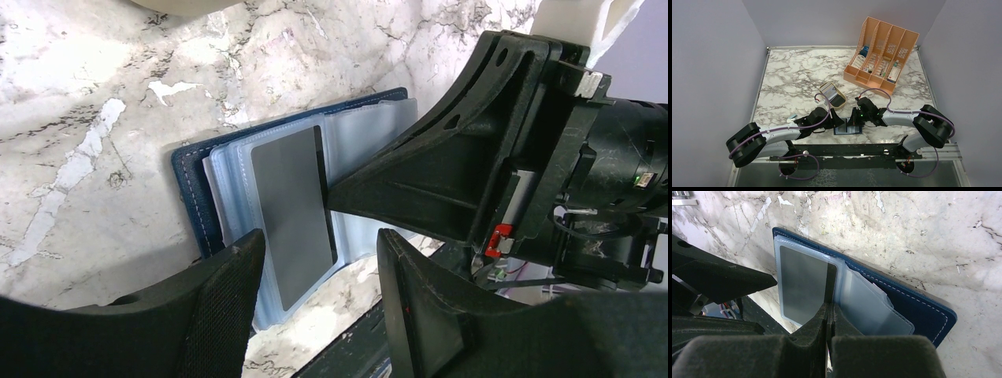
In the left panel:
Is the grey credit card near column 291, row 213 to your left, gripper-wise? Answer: Yes
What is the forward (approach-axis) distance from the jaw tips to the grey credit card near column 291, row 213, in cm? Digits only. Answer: 2.2
